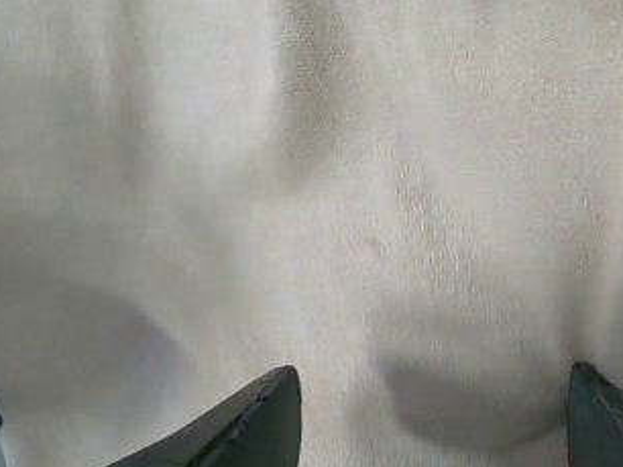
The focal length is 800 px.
If you stretched a string from the spot at (562, 133) straight to the spot at (312, 249), how long would it be (centimetres)?
I get 6.0 centimetres.

Is the spot at (589, 100) at less than 20 centimetres from the camera?
yes

Hey, which is nearer the camera, the spot at (196, 176) or the spot at (66, 408)?
That would be the spot at (196, 176).

The spot at (163, 404) or the spot at (312, 249): which one is farther away from the camera?
The spot at (163, 404) is further away.

Please determine how far apart the spot at (163, 404) and the spot at (589, 100) are. In centimetres, please.
It comes to 13.4 centimetres.

Tell me the distance from the camera to the spot at (110, 374). In centimetres, please.
Approximately 21.4 centimetres.

